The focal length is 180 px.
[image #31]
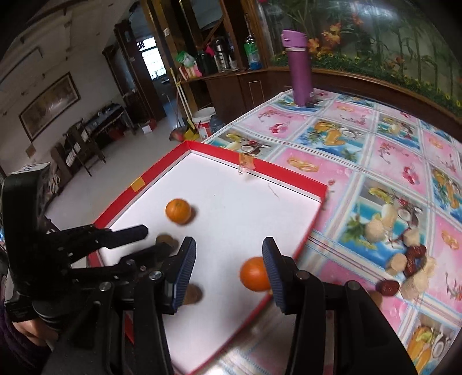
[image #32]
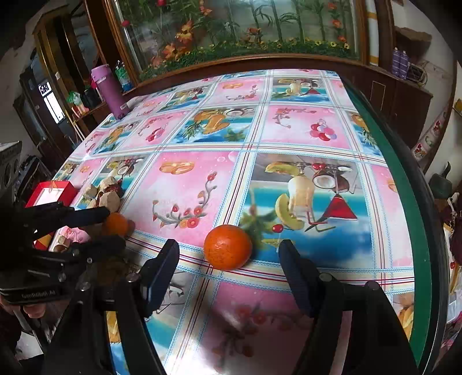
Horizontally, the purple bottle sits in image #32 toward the left.
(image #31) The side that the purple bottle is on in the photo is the right.
